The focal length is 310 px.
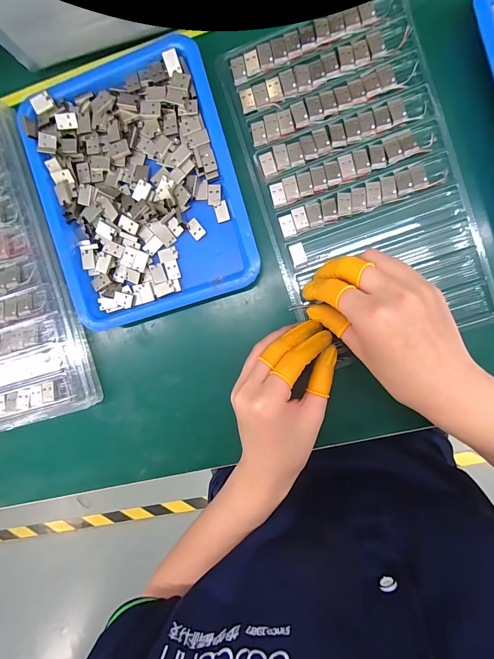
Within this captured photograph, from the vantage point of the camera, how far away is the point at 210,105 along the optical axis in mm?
261

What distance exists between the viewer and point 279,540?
24.4cm

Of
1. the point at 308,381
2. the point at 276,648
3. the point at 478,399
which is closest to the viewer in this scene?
the point at 276,648

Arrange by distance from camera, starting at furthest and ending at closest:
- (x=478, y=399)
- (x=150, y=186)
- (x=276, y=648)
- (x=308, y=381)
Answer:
(x=150, y=186), (x=308, y=381), (x=478, y=399), (x=276, y=648)

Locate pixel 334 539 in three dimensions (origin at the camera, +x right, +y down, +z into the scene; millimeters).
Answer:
(65, 156, 232)

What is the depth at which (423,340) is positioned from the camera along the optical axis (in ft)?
0.647

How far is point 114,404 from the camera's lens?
1.038 feet

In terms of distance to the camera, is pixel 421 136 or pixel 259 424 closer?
pixel 259 424

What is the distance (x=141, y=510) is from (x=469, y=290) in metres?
1.274

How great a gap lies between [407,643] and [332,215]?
278 millimetres

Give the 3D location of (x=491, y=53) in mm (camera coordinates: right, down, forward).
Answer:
(182, -205, 232)

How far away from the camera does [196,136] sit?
0.887 feet

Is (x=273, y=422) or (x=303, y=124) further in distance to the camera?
(x=303, y=124)

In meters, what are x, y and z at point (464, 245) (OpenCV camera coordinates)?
(0.183, -0.071, 0.264)

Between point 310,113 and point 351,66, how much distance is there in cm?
4.9

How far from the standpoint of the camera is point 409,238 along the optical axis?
274 millimetres

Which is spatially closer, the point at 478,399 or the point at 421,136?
the point at 478,399

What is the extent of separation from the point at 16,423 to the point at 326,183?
364mm

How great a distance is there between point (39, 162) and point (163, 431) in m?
0.272

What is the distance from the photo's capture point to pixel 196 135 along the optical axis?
270mm

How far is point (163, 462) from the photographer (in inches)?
12.43

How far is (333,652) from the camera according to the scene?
6.49 inches

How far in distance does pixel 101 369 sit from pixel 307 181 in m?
0.266
